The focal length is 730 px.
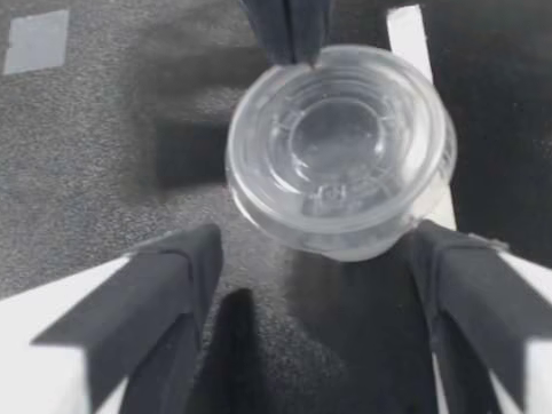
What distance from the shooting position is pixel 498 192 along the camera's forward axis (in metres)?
0.170

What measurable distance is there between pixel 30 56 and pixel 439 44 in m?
0.118

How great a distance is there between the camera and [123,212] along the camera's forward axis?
0.614 feet

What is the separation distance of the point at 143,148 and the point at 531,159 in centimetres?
9.9

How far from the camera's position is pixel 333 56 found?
153mm

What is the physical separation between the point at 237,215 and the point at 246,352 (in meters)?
0.035

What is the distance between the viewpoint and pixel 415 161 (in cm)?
14.1

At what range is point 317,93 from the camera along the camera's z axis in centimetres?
15.2

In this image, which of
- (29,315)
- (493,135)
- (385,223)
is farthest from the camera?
(493,135)

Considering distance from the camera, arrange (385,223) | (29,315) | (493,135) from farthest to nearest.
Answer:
1. (493,135)
2. (385,223)
3. (29,315)

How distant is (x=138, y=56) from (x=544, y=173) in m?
0.115

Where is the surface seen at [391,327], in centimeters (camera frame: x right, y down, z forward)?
(2.5, 2.7, 15.9)

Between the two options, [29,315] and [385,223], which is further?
[385,223]

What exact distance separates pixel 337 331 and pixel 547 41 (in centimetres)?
9.4

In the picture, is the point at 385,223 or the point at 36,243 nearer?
the point at 385,223

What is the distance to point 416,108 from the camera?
0.477 ft

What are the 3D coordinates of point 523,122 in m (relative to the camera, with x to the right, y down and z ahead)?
(0.061, -0.021, 0.178)

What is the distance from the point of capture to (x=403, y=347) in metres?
0.157

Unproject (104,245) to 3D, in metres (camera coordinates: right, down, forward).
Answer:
(-0.043, 0.010, 0.184)

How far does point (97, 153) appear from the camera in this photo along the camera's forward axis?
0.648 ft

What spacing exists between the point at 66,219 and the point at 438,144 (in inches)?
3.90

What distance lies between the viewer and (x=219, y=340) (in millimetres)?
166
